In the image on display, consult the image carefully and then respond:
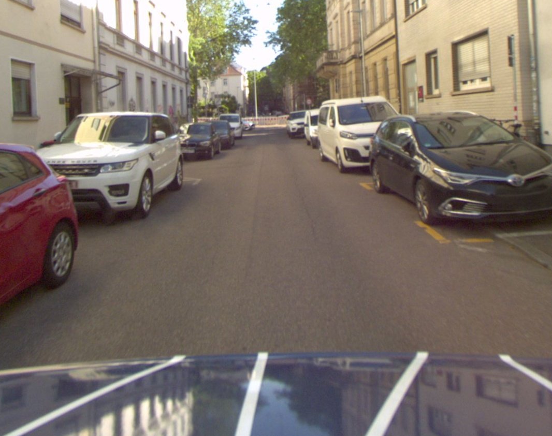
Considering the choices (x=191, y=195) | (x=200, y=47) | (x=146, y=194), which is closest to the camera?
(x=146, y=194)

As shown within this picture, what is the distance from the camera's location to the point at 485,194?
19.0 ft

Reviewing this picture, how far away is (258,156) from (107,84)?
6.52 meters

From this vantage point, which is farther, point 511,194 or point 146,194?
point 146,194

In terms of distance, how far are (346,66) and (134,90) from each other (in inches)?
613

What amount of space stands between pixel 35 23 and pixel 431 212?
36.9 ft

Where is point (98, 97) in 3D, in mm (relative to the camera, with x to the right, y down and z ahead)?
(-6336, -4244, 16076)

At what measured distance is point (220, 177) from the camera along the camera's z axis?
13.1 meters

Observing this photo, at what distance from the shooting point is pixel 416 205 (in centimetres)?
665

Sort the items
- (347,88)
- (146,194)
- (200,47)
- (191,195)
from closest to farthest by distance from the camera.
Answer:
(146,194), (191,195), (347,88), (200,47)

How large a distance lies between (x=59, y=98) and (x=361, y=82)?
19.2 m

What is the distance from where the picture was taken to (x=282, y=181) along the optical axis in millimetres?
11896

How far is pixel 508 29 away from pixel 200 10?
3903cm

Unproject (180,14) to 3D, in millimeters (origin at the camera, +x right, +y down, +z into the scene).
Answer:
(-6812, -14275, 31055)

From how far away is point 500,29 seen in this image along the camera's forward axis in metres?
10.7

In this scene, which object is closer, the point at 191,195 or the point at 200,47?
the point at 191,195

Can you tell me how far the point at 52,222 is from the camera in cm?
450

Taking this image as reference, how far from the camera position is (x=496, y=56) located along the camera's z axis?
10.9m

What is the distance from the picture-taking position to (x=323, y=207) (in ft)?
28.0

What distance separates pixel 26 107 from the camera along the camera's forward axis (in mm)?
11812

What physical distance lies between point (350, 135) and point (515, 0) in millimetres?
4772

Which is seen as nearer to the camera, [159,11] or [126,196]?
[126,196]

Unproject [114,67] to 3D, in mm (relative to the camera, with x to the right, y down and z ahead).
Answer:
(-6495, -5954, 17815)
